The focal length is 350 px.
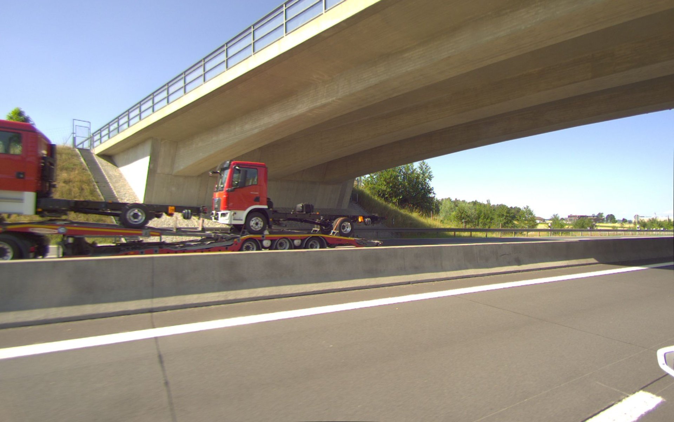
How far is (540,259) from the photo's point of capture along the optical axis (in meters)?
10.4

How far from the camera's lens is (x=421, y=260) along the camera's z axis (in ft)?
26.3

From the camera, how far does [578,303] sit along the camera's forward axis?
595cm

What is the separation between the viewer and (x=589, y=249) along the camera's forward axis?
12.1 meters

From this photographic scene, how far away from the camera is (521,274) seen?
28.8 feet

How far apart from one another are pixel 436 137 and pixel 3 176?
813 inches

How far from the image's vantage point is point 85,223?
9.96 meters

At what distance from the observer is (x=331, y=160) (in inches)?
1117

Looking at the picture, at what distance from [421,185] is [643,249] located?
82.3ft

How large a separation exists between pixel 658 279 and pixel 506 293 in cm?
513

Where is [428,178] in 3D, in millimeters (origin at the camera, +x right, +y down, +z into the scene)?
(9919, -3744, 38556)

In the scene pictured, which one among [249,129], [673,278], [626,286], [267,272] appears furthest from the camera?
[249,129]

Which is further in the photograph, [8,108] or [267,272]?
[8,108]

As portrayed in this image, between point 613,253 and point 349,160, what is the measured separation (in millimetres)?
18066

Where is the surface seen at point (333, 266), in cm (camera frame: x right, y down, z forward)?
(-12, 101, 685)

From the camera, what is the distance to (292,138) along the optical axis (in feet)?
76.9

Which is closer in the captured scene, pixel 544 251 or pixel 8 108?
pixel 544 251

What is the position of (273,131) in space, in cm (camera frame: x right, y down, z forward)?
(-339, -403, 1773)

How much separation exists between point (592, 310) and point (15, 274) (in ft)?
26.9

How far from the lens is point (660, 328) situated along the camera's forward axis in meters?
4.73

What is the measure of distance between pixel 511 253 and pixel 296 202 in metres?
7.77

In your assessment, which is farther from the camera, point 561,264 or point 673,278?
point 561,264

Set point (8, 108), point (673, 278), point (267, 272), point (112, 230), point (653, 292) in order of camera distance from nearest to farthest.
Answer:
point (267, 272), point (653, 292), point (673, 278), point (112, 230), point (8, 108)
